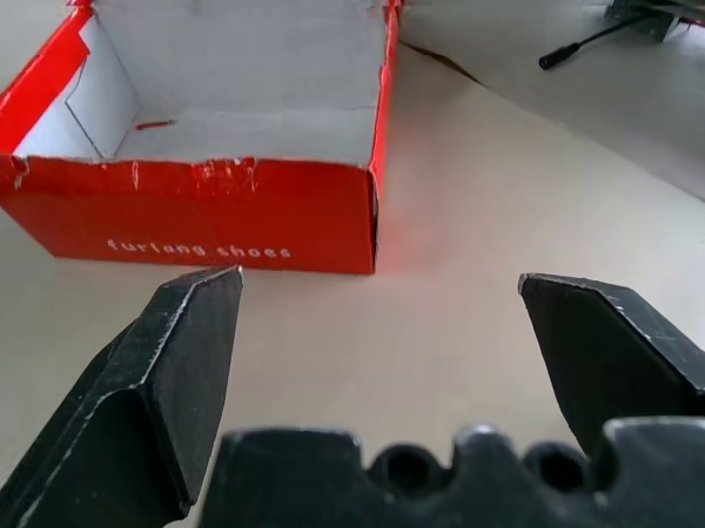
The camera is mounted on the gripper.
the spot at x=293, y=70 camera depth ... 31 centimetres
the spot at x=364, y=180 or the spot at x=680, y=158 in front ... The spot at x=364, y=180
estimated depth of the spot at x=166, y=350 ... 6 centimetres
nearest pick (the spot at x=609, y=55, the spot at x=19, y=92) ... The spot at x=19, y=92
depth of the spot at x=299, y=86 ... 32 centimetres
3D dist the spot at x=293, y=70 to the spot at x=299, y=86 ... 1 centimetre
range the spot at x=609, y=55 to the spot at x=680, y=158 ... 11 centimetres
